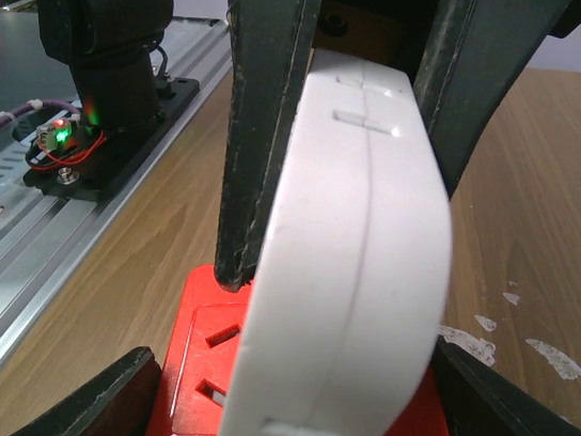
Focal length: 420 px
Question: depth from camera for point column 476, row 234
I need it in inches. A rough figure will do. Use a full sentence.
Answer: The camera sees point column 476, row 234 at a depth of 11 in.

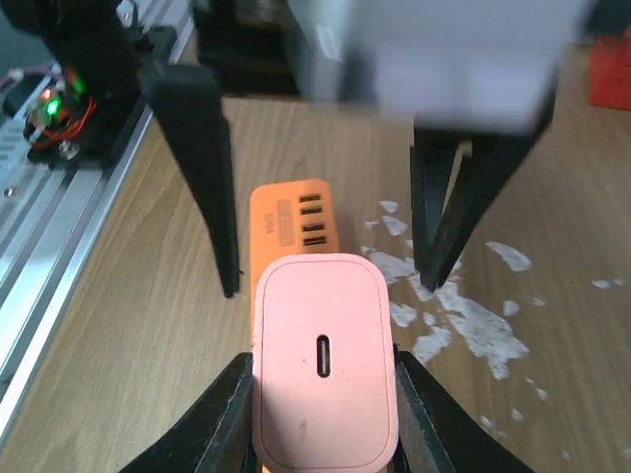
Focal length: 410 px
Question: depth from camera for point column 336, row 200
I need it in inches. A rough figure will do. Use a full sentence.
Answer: The camera sees point column 336, row 200 at a depth of 11 in.

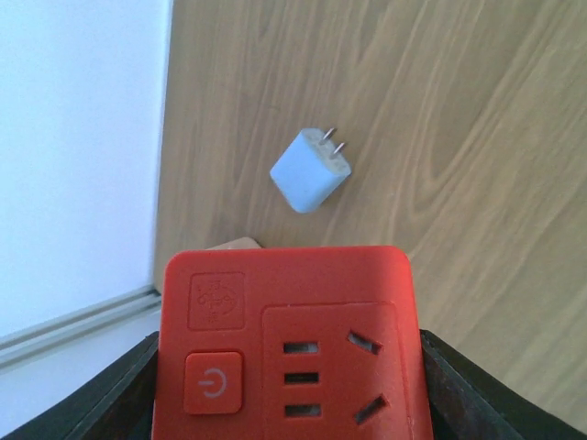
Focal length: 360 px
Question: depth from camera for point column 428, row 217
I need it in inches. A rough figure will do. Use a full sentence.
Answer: The camera sees point column 428, row 217 at a depth of 9 in.

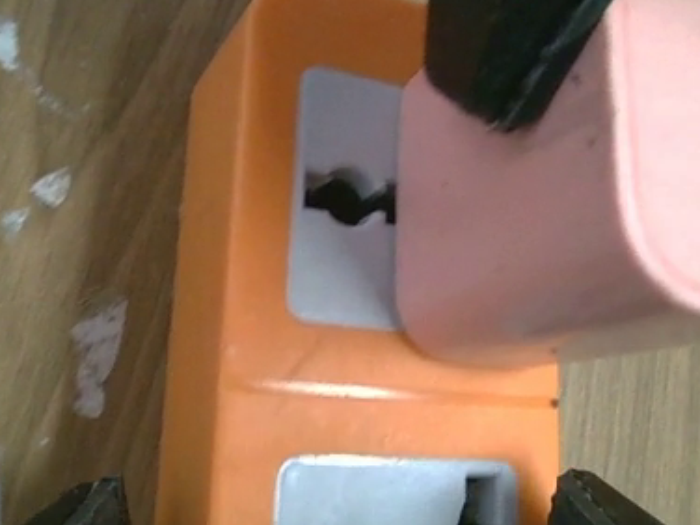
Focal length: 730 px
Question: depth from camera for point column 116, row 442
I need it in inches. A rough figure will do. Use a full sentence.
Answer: The camera sees point column 116, row 442 at a depth of 4 in.

